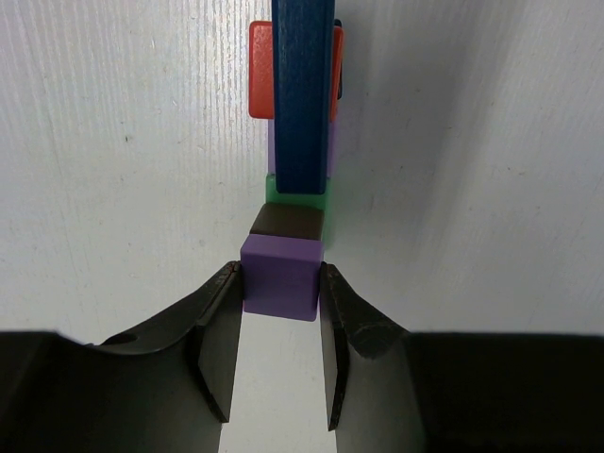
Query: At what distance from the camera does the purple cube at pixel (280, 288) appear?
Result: 14.0 centimeters
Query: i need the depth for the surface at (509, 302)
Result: 23.1 centimeters
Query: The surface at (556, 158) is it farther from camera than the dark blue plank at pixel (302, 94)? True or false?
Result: True
